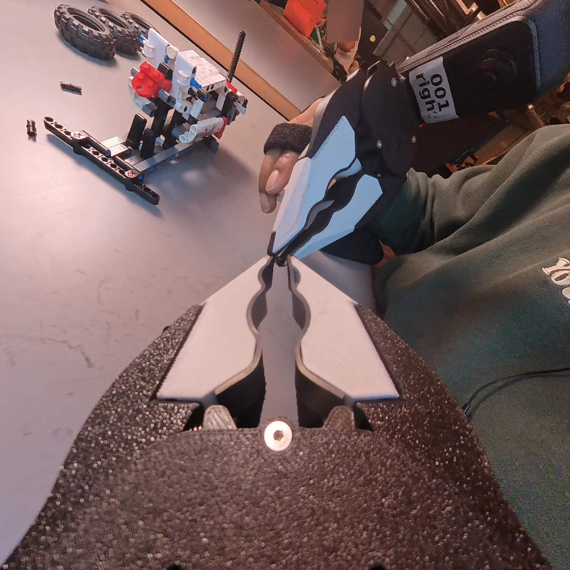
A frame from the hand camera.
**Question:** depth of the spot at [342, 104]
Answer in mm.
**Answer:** 156 mm.

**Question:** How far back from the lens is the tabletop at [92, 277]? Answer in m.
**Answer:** 0.163 m.

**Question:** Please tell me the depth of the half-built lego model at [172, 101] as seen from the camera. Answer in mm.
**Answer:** 210 mm.

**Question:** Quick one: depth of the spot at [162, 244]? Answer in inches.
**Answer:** 8.1 in.

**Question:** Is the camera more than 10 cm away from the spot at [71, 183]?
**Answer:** Yes.

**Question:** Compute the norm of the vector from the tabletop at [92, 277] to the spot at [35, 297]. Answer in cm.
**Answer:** 3.0 cm.

